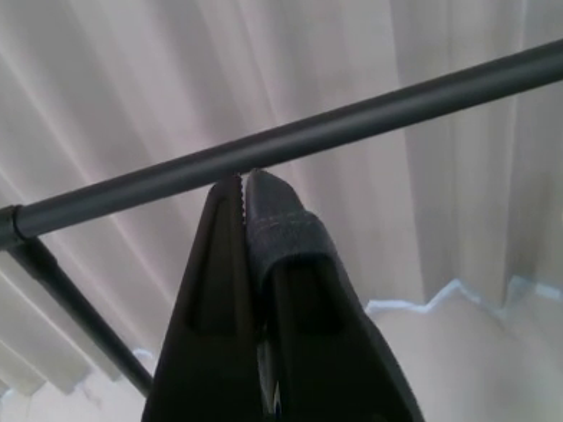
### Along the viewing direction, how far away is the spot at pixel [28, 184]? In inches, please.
Around 38.3 inches.

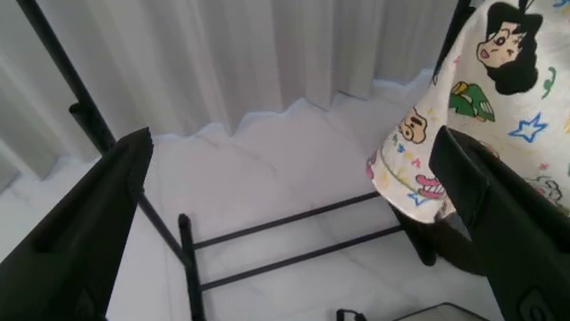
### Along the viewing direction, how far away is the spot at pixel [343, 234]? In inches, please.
Around 48.2 inches.

